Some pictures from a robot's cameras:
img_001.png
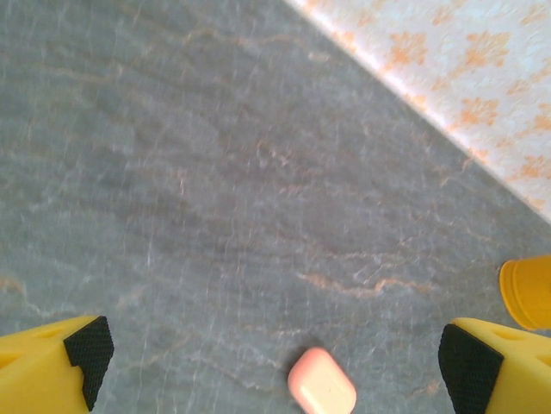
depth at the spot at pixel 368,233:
37.0 centimeters
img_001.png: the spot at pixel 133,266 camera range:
25.5 centimeters
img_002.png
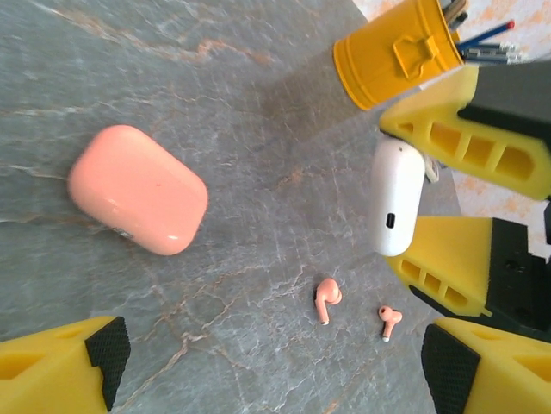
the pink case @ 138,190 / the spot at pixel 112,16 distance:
10.5 centimeters
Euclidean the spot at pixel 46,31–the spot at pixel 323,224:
21.8 centimeters
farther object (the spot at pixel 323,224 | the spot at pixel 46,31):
the spot at pixel 323,224
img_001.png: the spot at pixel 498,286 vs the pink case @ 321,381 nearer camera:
the pink case @ 321,381
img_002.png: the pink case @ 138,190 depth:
14.3 centimeters
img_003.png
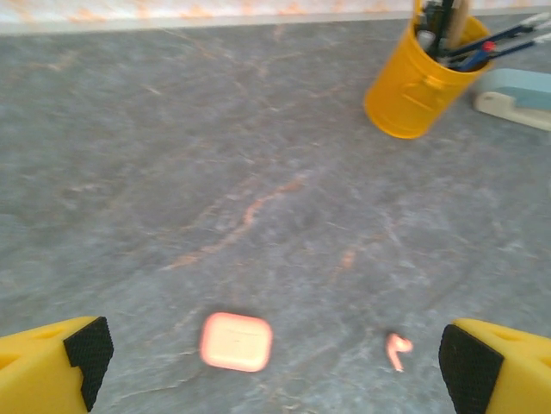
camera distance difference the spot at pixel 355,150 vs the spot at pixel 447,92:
6.4 centimeters
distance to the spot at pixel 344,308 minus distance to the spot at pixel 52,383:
26.4 centimeters
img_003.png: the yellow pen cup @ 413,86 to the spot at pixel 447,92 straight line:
3.5 centimeters
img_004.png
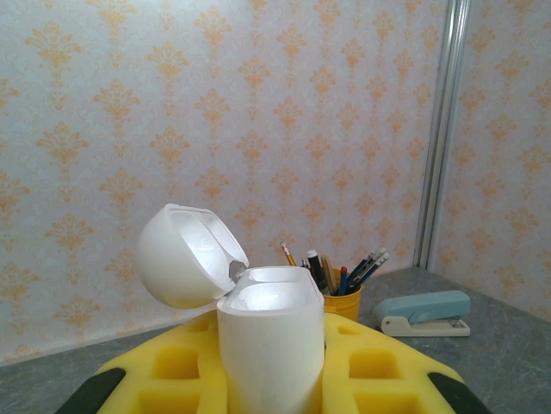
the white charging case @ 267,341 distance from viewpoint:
5.8 centimeters
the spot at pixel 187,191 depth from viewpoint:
55.6 centimeters
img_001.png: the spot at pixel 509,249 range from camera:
48.1 centimeters
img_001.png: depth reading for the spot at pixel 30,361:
6.7 centimeters
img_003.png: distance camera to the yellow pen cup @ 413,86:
35.4 centimeters
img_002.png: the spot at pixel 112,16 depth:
17.9 centimeters
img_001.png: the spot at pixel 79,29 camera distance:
29.8 centimeters
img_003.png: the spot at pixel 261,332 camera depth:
29.8 centimeters
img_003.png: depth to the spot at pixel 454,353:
8.6 centimeters
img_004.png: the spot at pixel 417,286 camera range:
72.5 centimeters
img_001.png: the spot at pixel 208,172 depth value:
30.9 centimeters
